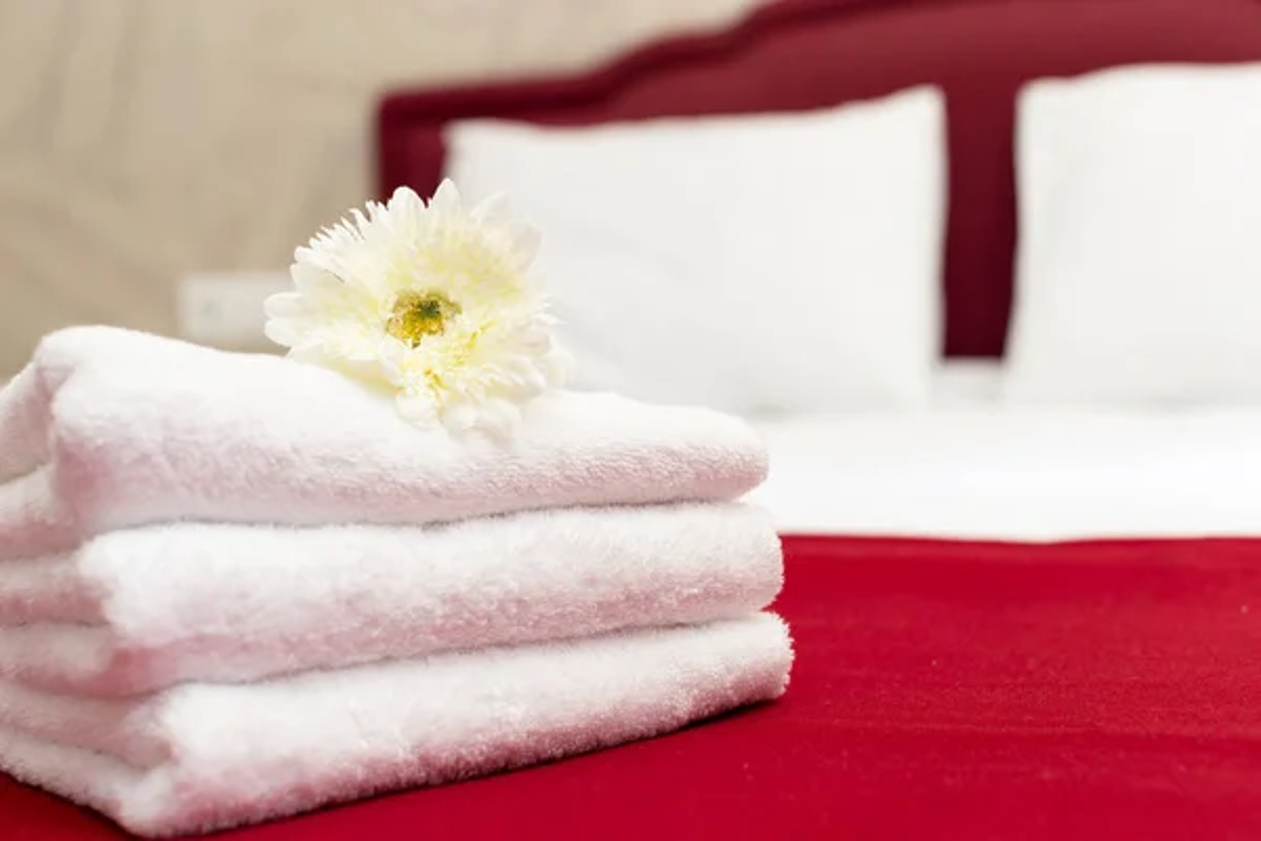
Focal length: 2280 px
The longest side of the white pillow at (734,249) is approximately 0.62 m.
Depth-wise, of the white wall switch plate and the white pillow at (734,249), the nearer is the white pillow.
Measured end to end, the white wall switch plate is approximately 0.17 m.
